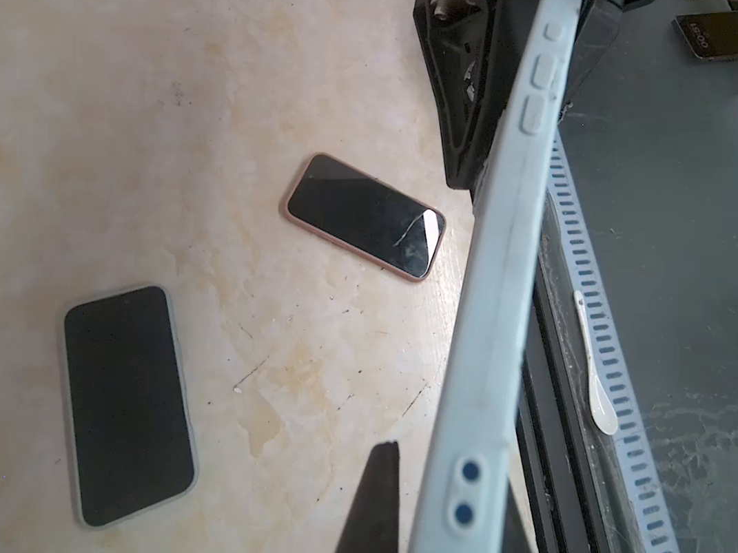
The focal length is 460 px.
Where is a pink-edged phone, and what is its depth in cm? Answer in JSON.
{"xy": [364, 218], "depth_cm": 45.1}
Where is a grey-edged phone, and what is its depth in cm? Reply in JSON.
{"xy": [128, 405], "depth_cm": 34.5}
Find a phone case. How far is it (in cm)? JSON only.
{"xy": [497, 315], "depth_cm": 7.0}
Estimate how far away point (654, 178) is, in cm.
57.8
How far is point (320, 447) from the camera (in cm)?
37.2
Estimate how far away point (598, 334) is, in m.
0.47
